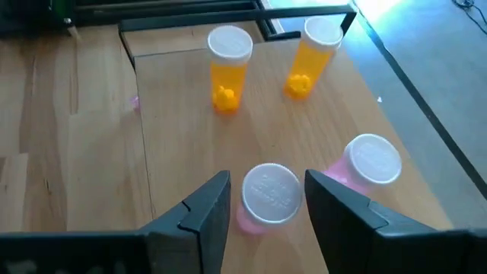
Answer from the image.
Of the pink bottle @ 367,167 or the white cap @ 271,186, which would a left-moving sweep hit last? The white cap.
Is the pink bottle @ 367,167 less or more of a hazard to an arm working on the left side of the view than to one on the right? Less.
